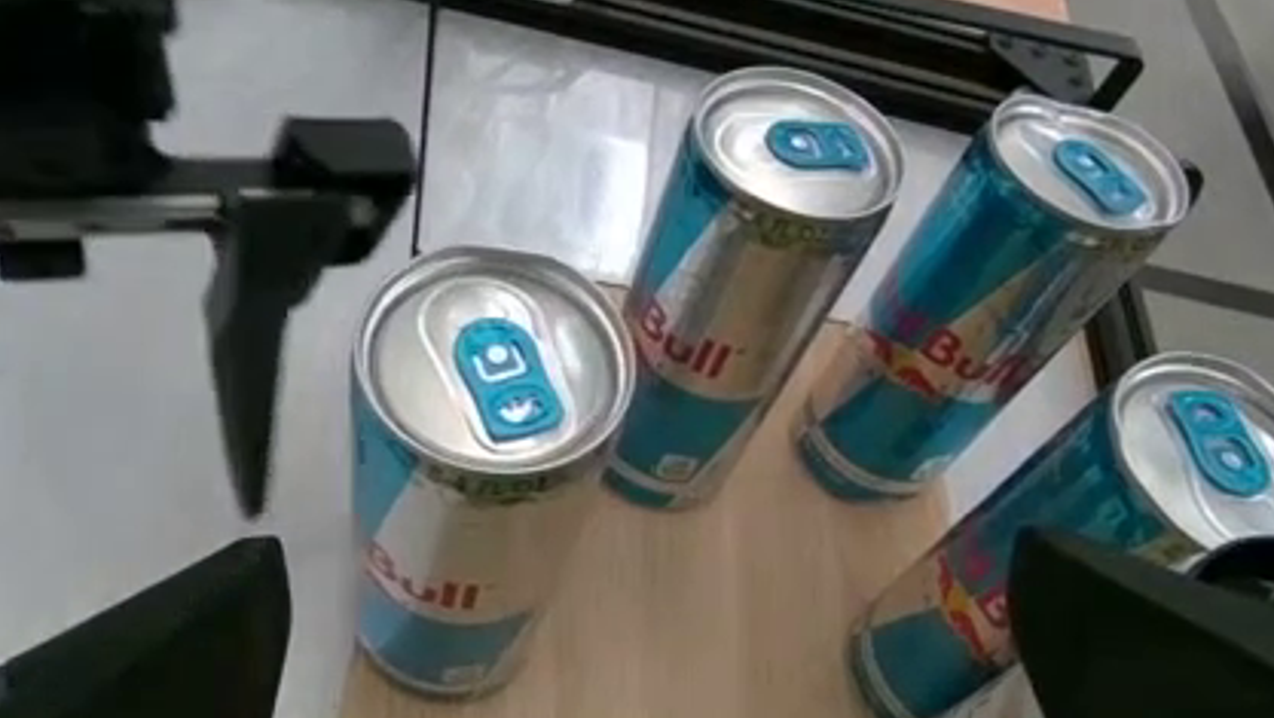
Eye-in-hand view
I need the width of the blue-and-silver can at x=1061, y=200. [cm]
5 cm.
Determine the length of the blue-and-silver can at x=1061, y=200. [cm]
14 cm.
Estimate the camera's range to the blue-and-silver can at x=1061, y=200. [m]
0.24 m.
